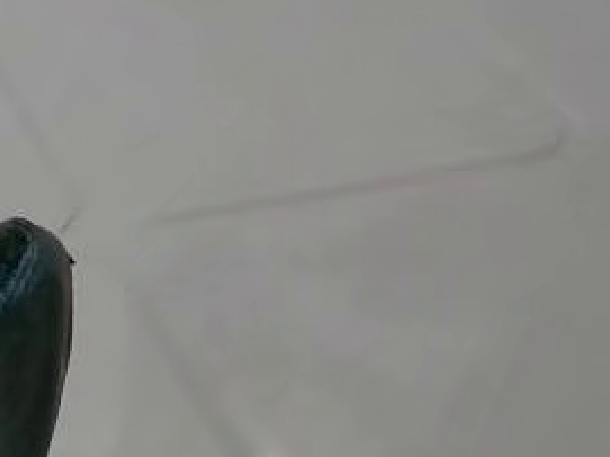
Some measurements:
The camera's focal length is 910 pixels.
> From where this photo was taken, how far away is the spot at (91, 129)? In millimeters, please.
The depth is 181 mm.
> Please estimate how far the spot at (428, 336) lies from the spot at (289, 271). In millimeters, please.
Best guess: 27 mm.
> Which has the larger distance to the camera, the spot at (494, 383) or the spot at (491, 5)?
My answer is the spot at (491, 5).
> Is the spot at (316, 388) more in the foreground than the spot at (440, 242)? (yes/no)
yes
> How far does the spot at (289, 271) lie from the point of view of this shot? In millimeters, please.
Looks like 164 mm.
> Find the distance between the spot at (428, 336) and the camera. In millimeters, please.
Around 160 mm.
